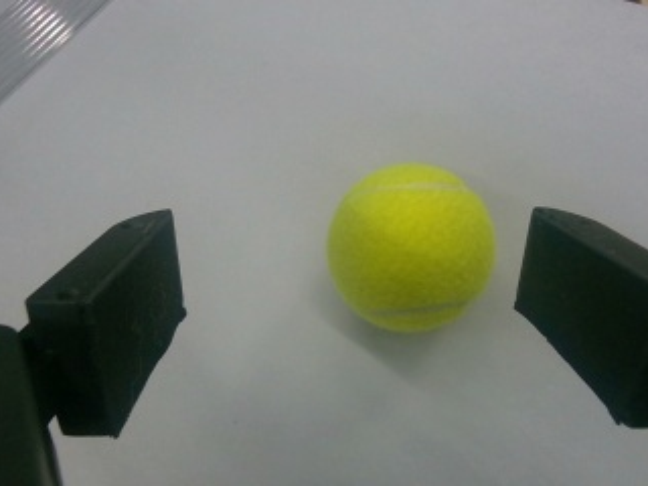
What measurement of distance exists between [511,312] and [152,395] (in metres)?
0.171

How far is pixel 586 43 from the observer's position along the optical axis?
24.7 cm

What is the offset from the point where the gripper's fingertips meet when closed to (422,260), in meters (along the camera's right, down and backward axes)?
(0.026, -0.003, -0.037)

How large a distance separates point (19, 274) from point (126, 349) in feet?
0.764

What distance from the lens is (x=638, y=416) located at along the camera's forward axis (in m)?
0.074

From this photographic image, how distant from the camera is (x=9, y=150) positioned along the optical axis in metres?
0.307

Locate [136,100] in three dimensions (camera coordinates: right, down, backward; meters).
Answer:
(-0.130, -0.099, -0.302)

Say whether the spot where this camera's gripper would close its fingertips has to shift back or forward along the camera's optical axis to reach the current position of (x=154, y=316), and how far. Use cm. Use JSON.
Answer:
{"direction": "back", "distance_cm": 2.6}

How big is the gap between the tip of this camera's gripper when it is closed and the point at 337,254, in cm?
5.4

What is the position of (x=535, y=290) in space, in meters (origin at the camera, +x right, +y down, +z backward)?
(0.047, 0.011, -0.097)

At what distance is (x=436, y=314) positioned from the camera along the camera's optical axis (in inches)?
6.33

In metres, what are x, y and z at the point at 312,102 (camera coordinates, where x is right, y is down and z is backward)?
(-0.007, -0.086, -0.268)

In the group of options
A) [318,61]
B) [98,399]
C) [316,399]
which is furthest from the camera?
[318,61]

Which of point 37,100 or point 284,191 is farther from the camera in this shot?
point 37,100

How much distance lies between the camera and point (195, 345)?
0.216 meters

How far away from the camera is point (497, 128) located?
0.235 metres

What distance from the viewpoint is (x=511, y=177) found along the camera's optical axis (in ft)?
0.728

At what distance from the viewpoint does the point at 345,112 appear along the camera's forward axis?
260 mm

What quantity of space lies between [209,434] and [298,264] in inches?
3.51

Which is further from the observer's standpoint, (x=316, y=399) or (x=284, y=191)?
(x=284, y=191)

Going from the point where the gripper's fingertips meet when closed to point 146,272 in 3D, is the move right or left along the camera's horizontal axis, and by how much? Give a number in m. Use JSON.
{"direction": "left", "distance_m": 0.041}

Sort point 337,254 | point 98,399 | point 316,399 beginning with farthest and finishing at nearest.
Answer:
point 316,399 > point 337,254 > point 98,399

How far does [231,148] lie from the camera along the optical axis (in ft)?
0.871

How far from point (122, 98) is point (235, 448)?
246 millimetres

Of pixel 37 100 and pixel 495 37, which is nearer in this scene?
pixel 495 37

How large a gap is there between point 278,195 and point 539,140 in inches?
5.52
